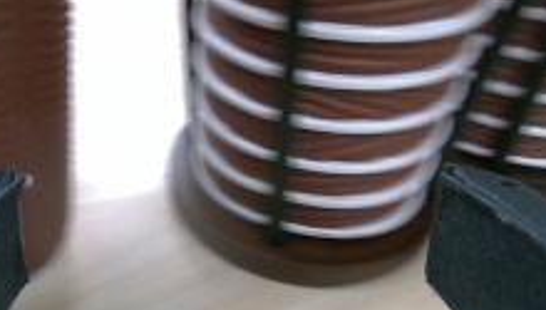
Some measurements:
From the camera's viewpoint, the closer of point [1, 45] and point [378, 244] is point [1, 45].
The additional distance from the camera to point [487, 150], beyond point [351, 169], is 2.4 inches.
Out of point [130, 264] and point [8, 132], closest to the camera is point [8, 132].
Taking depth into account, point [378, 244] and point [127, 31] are 8.4 inches apart.
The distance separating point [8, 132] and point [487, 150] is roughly 7.2 inches.
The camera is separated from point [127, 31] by 12.8 inches.
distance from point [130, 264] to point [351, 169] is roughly 3.2 inches
